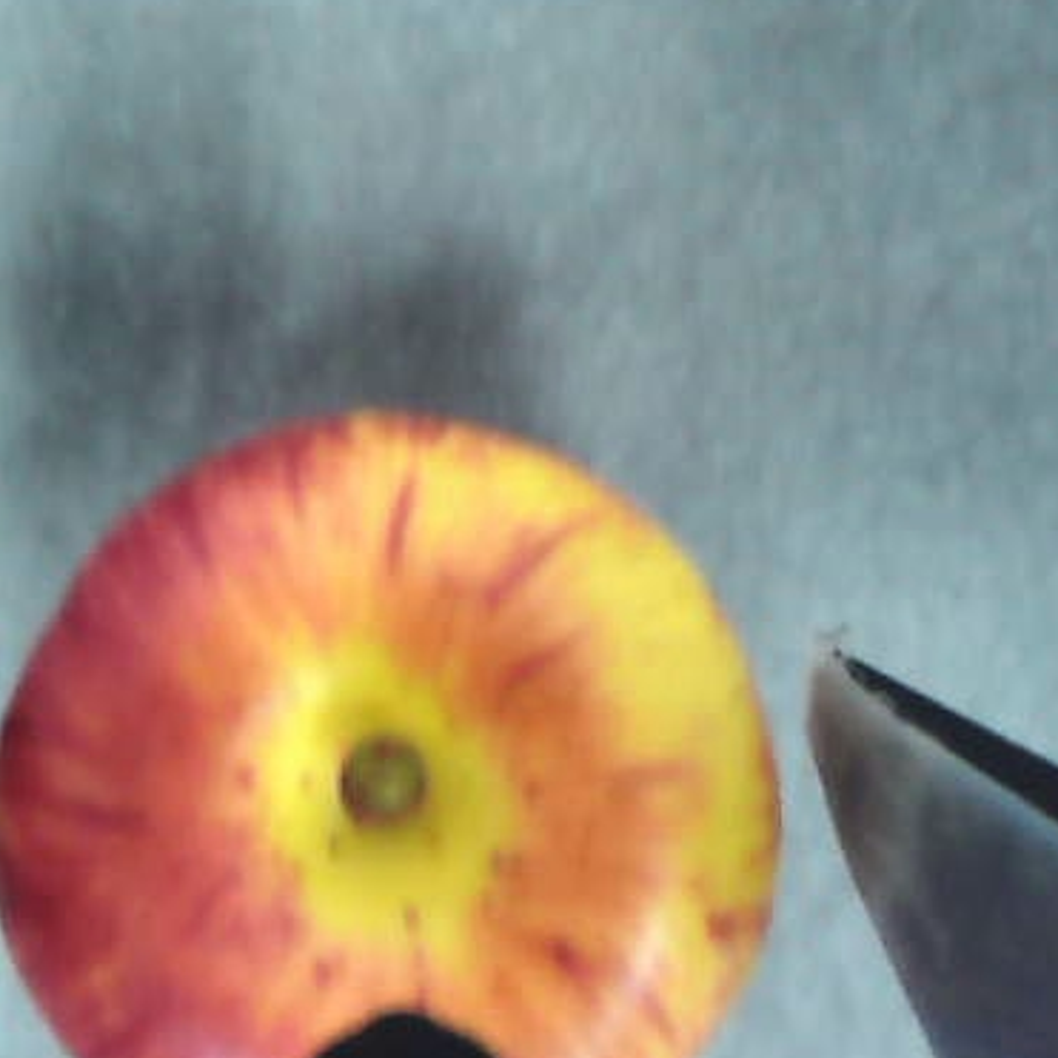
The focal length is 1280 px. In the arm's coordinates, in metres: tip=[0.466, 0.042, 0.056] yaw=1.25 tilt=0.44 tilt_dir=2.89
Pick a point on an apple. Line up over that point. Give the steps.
Apple: at (383, 768)
Spot straight below the gripper: (383, 683)
Gap right in the picture ≈ 0.001 m
Gap up in the picture ≈ -0.004 m
Picture right, in the arm's axes = (cos(yaw), sin(yaw)) = (cos(1.25), sin(1.25)) = (0.315, 0.949)
Picture up, in the arm's axes = (-sin(yaw), cos(yaw)) = (-0.949, 0.315)
Move = gap right · picture right + gap up · picture up = 0.001 · (0.315, 0.949) + (-0.004) · (-0.949, 0.315) = (0.004, 0.000) m
Target = tip + move = (0.466, 0.042) + (0.004, 0.000) = (0.470, 0.042) m
Length of the move = √(0.004² + 0.000²) = 0.004 m
Lined up already (within 0.02 m)? 0.004 < 0.02, so yes
